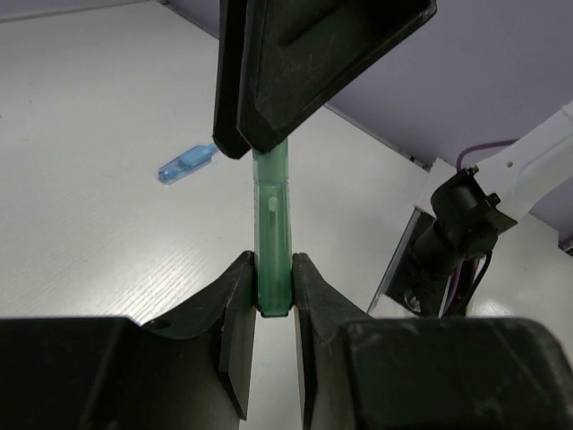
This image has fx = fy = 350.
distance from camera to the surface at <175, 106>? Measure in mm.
552 mm from the camera.
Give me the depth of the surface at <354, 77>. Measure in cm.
11.9 cm from the camera.
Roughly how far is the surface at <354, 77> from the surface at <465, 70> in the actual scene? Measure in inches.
Approximately 24.1 in.
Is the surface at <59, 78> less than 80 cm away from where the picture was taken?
yes
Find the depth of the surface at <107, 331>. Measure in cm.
I'd say 3.4 cm.
